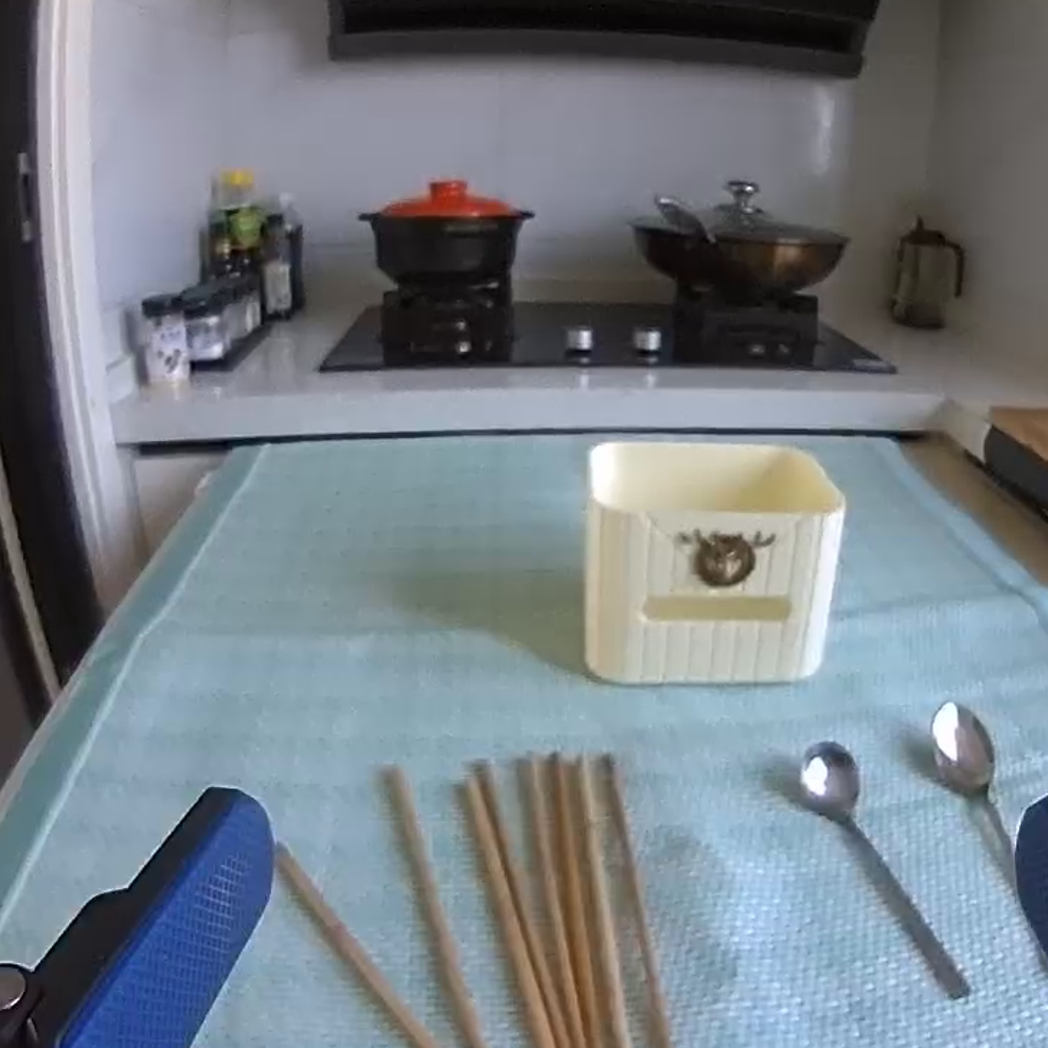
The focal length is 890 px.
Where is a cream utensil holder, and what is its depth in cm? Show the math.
Location: (705, 544)
Endpoints: (585, 562), (836, 562)
Span in pixels = 836 - 585 = 251 px
Real span: about 15.8 cm
Depth = focal length * real span / span in pixels = 890 * 15.8 / 251 = 56.0 cm
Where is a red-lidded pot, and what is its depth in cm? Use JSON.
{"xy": [449, 238], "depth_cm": 112.9}
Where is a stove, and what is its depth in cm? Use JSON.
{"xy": [473, 322], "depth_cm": 118.9}
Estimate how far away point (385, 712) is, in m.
0.544
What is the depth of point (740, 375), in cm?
108.7
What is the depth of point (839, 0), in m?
1.218
